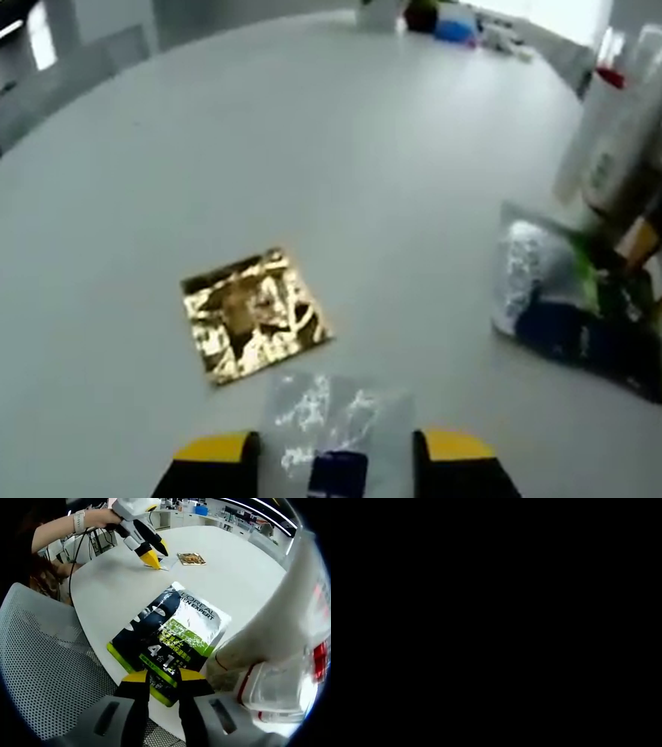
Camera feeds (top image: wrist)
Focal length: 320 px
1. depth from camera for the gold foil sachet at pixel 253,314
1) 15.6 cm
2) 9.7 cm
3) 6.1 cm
1)
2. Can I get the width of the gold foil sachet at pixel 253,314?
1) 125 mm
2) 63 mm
2)
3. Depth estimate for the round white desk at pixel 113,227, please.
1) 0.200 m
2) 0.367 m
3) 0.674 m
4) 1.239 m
1)
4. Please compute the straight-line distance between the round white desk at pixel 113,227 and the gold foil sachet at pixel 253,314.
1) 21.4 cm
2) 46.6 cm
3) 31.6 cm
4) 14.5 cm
4)
